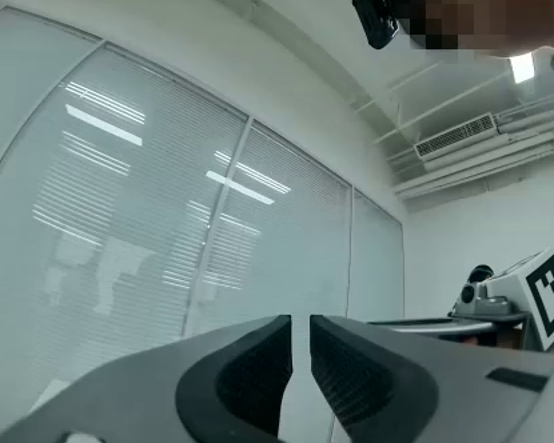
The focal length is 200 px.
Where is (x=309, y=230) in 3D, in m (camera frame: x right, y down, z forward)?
(0.218, 0.060, 1.358)

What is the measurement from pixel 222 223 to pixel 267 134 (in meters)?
0.736

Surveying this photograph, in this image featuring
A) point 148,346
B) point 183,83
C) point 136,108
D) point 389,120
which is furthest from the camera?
point 389,120

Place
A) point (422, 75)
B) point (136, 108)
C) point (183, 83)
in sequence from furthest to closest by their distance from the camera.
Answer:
point (422, 75)
point (183, 83)
point (136, 108)

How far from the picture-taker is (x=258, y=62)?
1.439 m

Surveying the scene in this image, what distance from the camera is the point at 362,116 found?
221.7 centimetres

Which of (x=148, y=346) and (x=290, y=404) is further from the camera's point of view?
(x=290, y=404)

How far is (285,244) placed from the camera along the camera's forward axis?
3.996 feet

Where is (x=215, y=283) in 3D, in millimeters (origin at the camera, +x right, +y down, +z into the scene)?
(-299, 300, 941)

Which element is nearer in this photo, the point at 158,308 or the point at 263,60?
the point at 158,308

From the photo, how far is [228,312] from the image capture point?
0.938 meters

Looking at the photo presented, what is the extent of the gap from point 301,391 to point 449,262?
2030 mm

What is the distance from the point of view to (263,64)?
1.470m

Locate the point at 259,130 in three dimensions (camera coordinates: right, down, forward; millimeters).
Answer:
(-126, -629, 1317)

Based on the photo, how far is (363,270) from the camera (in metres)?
1.593

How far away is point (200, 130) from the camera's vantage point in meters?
1.085

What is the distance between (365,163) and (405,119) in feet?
2.463

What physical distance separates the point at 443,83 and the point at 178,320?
2.934 m

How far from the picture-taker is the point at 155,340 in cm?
74.2

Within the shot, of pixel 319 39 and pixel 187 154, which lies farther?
pixel 319 39

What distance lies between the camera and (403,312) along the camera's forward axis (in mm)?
1863

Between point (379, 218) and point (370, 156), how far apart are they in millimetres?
747

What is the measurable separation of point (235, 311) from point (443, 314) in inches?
83.17
